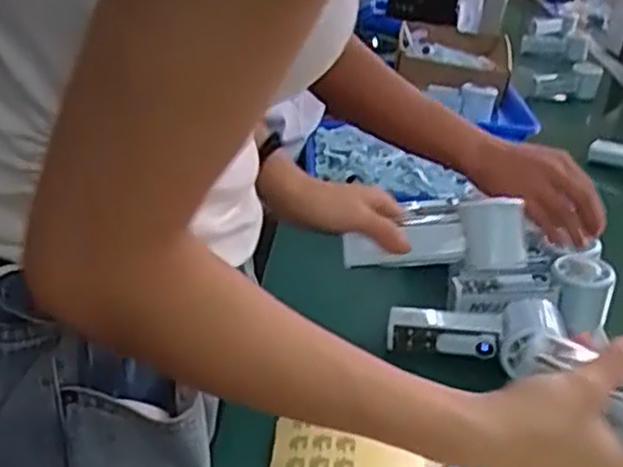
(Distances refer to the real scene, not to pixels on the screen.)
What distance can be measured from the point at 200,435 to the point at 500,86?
3.041ft

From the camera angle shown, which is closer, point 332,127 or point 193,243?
point 193,243

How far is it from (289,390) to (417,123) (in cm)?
40.0

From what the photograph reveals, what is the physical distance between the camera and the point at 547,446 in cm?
35.7

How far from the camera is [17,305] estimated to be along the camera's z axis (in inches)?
14.90

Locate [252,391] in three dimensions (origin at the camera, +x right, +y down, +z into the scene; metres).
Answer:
(-0.027, 0.074, 0.348)

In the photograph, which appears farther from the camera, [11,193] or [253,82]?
[11,193]

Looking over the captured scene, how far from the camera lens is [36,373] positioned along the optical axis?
0.40 m

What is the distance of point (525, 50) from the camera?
1738mm

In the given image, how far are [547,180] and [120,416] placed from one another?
17.13 inches

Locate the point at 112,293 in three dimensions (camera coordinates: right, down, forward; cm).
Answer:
(-8.8, 2.6, 33.1)

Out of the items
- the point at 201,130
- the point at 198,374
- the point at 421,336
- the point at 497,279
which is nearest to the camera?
the point at 201,130

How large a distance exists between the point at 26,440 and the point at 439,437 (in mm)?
231

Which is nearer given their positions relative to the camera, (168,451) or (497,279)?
(168,451)

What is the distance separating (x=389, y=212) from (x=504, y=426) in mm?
274

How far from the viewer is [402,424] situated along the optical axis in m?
0.35

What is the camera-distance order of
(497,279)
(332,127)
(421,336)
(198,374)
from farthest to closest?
(332,127)
(497,279)
(421,336)
(198,374)

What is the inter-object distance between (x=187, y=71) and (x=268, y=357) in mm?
132

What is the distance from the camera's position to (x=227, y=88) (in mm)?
303

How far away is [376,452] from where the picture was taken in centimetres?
52.1

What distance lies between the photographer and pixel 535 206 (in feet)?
2.25

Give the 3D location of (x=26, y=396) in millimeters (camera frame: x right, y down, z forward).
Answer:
(-155, 89, 407)

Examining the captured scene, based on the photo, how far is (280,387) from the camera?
34.6 centimetres
